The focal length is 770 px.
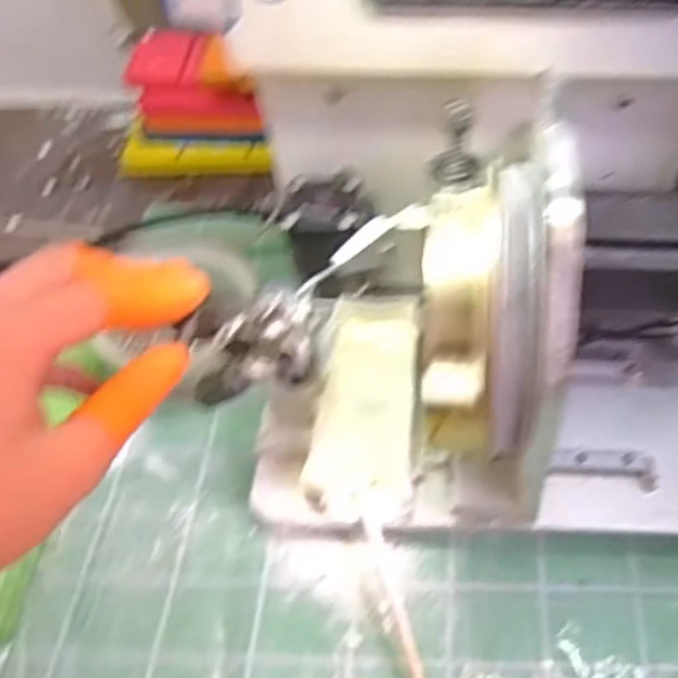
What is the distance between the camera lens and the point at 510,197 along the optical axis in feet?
0.900

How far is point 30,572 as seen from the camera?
1.387ft

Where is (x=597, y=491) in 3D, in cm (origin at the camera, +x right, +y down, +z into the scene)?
(13.7, 8.1, 39.2)

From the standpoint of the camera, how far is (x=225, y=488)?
447 millimetres

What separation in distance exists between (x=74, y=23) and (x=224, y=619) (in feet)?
1.677

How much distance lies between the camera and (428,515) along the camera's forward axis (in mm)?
400

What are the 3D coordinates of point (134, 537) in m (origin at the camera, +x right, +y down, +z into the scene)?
(-0.107, 0.107, 0.436)

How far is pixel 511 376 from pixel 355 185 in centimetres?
20.2

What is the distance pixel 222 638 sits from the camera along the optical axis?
1.288 feet

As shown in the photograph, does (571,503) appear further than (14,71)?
No

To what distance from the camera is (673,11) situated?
12.00 inches

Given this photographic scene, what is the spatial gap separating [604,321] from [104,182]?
1.308 ft

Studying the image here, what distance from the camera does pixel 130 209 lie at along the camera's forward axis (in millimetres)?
615

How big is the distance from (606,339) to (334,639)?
0.751 ft

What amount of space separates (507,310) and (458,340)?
24 millimetres

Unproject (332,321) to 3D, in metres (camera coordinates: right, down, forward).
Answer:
(-0.002, -0.010, 0.451)

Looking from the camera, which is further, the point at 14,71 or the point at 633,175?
the point at 14,71

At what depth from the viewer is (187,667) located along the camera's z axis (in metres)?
0.388

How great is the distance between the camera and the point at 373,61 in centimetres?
35.3

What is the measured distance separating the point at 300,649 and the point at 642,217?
27.6cm
